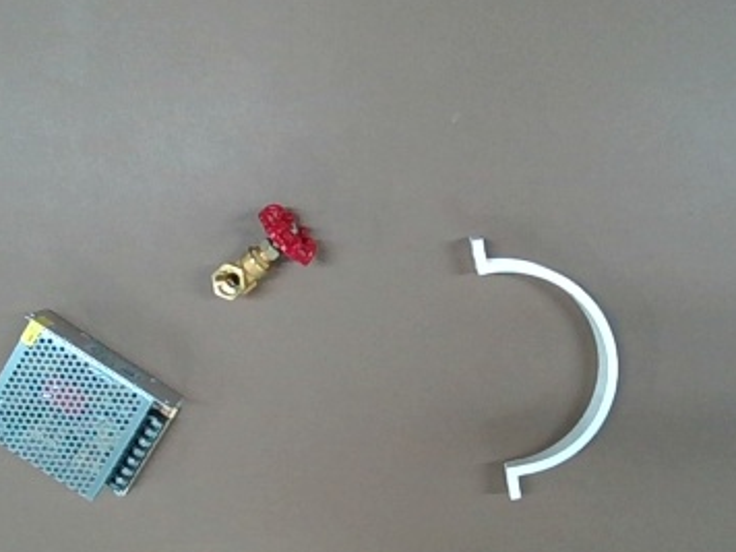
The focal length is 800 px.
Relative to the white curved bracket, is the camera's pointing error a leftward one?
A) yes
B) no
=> A
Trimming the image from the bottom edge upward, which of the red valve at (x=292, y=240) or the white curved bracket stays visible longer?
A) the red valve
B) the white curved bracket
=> A
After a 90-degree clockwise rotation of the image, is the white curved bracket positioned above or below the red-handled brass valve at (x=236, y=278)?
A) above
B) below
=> B
